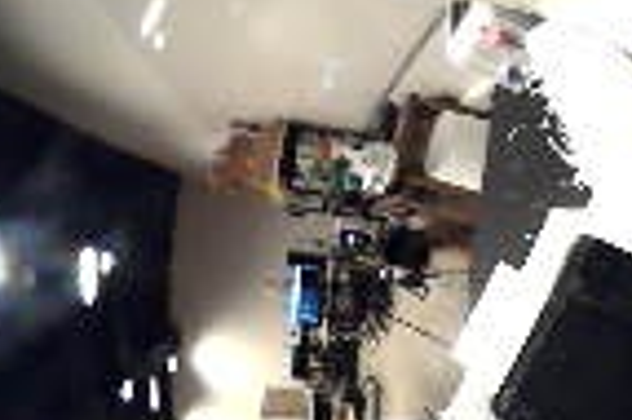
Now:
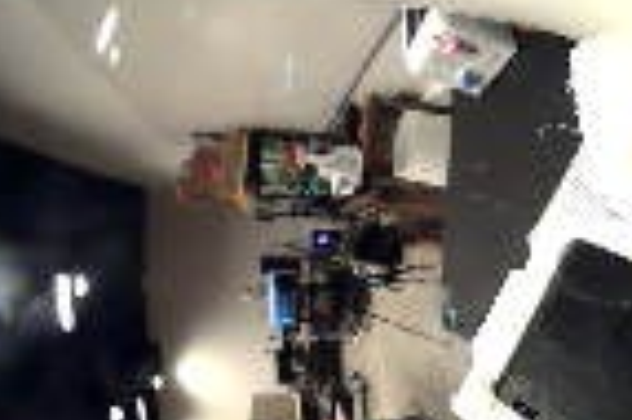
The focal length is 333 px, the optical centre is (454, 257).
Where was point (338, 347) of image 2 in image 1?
[355, 346]
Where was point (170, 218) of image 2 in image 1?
[202, 208]
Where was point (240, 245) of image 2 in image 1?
[270, 239]
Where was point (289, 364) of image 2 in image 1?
[306, 360]
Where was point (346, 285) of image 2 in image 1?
[370, 285]
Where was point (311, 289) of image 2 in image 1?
[334, 287]
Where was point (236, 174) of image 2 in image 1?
[270, 165]
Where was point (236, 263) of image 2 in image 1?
[264, 257]
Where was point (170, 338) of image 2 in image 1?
[191, 325]
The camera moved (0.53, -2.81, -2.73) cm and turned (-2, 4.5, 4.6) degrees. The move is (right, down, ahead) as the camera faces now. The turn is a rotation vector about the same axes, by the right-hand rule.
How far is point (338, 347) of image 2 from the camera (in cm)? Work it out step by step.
Same point in image 1: (355, 346)
Lens distortion: small
With the camera's turn undone = (355, 346) rotated by (2, -4.5, -4.6) degrees = (334, 345)
Parallax in x = 334 - 338 = -4 px, too small to triangulate
Depth by eye ≈ 547.6 cm
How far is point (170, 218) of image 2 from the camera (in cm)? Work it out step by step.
Same point in image 1: (202, 208)
Lens distortion: too large to triangulate
Depth by eye ≈ 481.8 cm
